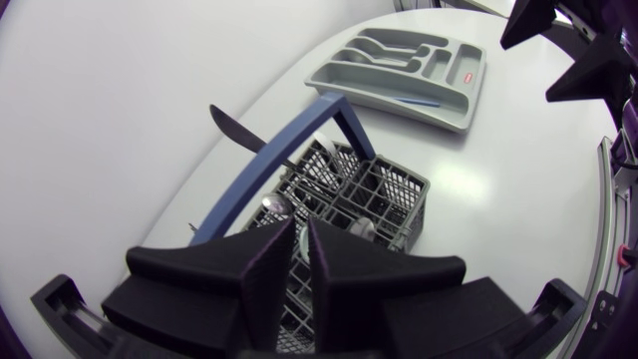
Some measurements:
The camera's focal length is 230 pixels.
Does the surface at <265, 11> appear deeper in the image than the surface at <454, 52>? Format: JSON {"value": true}
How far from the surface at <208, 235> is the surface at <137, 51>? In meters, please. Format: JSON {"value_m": 0.546}
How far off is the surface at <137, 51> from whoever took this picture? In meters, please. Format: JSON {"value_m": 0.381}
